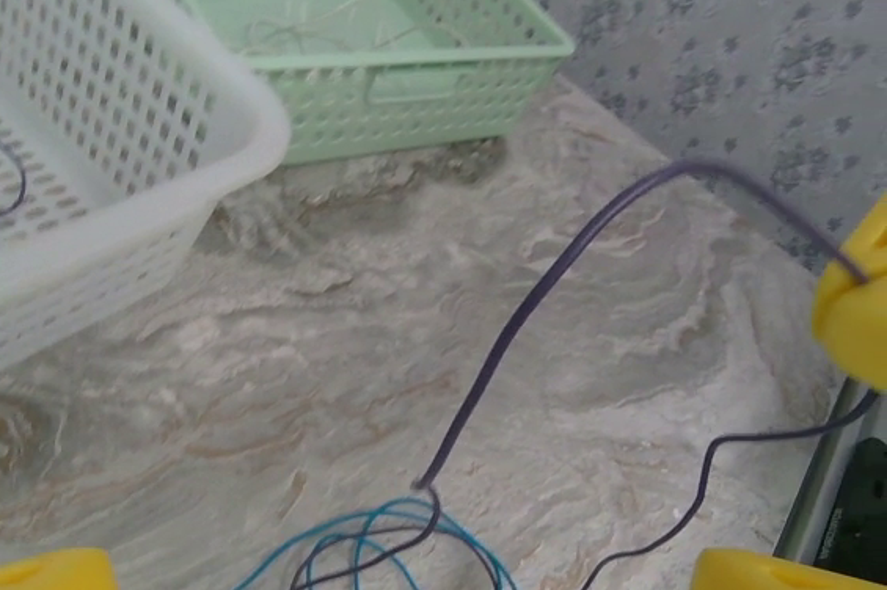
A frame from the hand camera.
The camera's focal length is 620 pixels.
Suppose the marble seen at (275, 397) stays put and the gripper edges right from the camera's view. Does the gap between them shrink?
no
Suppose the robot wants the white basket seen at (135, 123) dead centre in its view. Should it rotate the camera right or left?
left
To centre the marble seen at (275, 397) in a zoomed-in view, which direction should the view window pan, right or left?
left
